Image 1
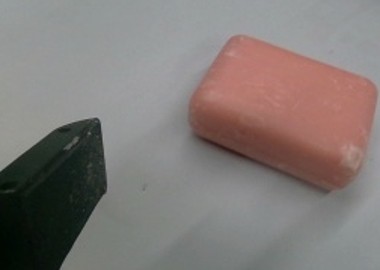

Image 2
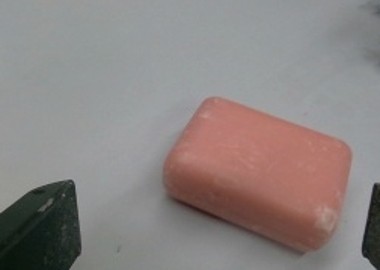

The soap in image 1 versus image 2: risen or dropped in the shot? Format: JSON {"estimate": "risen"}
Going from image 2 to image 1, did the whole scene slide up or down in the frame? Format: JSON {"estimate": "up"}
